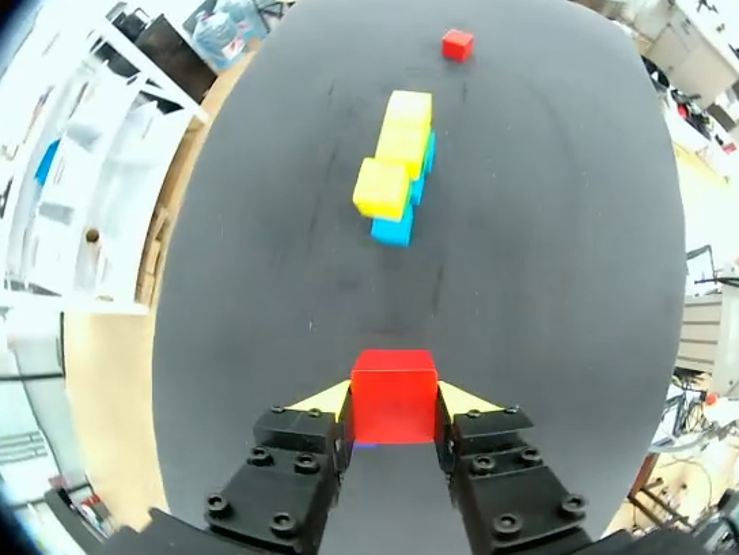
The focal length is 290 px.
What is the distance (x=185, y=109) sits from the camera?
115.1 centimetres

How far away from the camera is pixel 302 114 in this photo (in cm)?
30.5

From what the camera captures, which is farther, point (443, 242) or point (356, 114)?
point (356, 114)

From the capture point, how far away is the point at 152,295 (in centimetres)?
122.1

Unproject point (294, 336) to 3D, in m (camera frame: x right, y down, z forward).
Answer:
(-0.075, 0.058, 0.273)

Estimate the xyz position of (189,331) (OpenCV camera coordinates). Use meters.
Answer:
(-0.224, 0.066, 0.300)

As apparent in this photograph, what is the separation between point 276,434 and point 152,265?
5.256 ft

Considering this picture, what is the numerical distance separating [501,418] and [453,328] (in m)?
0.183

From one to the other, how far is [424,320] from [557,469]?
9.02 inches

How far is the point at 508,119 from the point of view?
25.7 cm

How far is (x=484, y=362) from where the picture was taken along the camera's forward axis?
23.7 centimetres

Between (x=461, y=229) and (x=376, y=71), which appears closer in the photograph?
(x=461, y=229)

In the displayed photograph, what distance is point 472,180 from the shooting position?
25.8 cm

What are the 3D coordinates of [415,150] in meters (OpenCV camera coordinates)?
(0.030, -0.086, 0.179)

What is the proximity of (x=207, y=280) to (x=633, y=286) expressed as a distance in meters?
0.485

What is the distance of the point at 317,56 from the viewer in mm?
318

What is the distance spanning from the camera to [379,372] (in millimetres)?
97

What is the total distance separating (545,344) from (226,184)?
0.398 meters

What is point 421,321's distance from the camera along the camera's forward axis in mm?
252

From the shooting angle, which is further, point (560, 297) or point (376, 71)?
point (376, 71)
